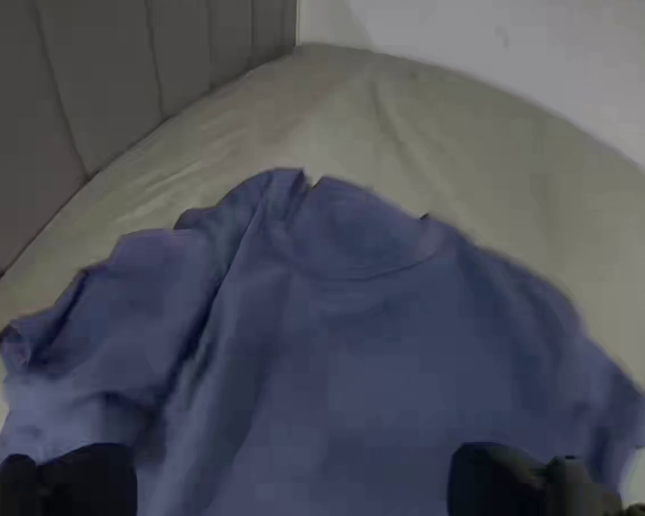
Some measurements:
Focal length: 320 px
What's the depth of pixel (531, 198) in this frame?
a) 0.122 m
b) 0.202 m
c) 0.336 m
c)
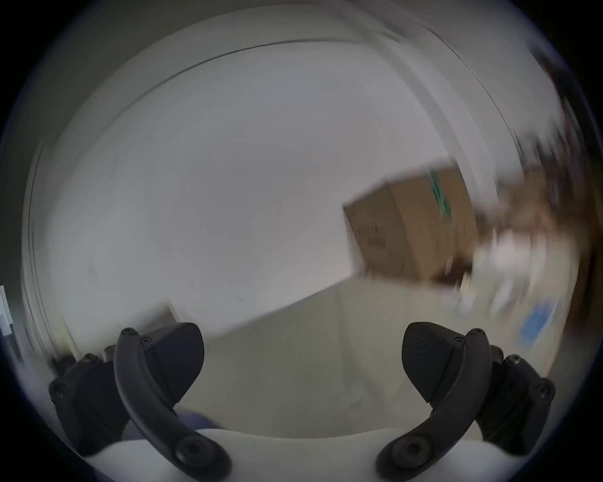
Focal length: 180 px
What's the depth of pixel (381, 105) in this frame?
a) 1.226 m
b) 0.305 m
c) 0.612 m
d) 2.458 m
a)
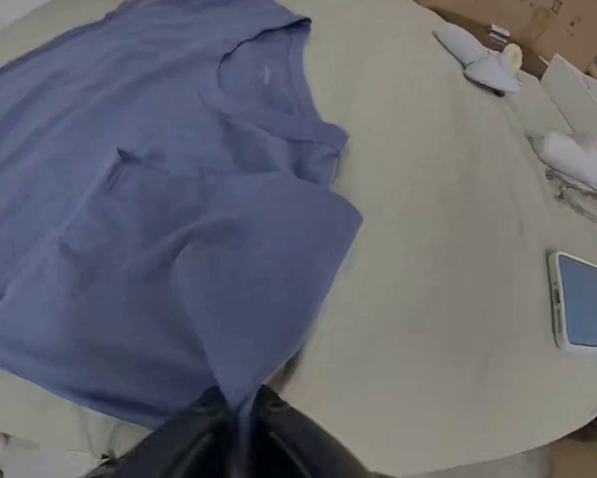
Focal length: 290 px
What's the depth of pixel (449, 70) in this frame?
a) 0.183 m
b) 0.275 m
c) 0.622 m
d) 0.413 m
b)
